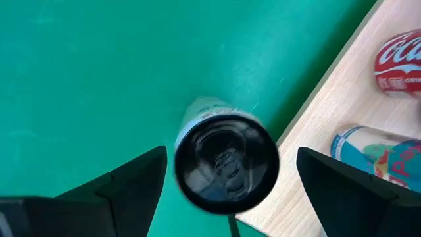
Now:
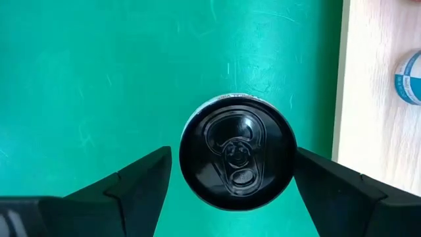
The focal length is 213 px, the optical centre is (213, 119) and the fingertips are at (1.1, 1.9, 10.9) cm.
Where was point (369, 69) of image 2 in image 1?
[323, 118]
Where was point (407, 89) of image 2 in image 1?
[338, 148]
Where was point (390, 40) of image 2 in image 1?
[348, 107]
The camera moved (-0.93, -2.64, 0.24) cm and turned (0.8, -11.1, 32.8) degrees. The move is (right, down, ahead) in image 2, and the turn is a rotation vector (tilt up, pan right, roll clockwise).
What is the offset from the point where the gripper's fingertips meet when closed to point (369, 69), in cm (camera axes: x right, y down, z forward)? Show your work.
In image 1: (323, 118)
Lens distortion: small
With the camera's turn undone = (323, 118) rotated by (-0.8, 11.1, -32.8) degrees = (359, 42)
Parallax in y = 42 - 69 = -27 px
Pixels from centre = 42 - 119 = -77 px
Depth = (focal length * move down - pixels from centre * move ahead) / parallax = (213 * (-2.64) - (-77) * 0.24) / (-27) = (-562.32 - (-18.48)) / (-27) = -543.84 / (-27) = 20.1 cm
Right of the camera: about 14.9 cm
Down from the camera: about -4.8 cm
From the fingertips = (right, down, depth) - fingertips = (14.9, -4.8, 20.1) - (1.1, 1.9, 10.9) = (13.8, -6.7, 9.2) cm
Between the fingers? no
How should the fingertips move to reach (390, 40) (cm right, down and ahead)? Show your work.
In image 1: (348, 107)
Lens distortion: small
With the camera's turn undone = (348, 107) rotated by (-0.8, 11.1, -32.8) degrees = (378, 14)
Parallax in y = 14 - 40 = -26 px
Pixels from centre = 14 - 119 = -105 px
Depth = (focal length * move down - pixels from centre * move ahead) / parallax = (213 * (-2.64) - (-105) * 0.24) / (-26) = (-562.32 - (-25.2)) / (-26) = -537.12 / (-26) = 20.7 cm
Right of the camera: about 17.5 cm
Down from the camera: about -7.8 cm
From the fingertips = (right, down, depth) - fingertips = (17.5, -7.8, 20.7) - (1.1, 1.9, 10.9) = (16.4, -9.7, 9.8) cm
Between the fingers? no
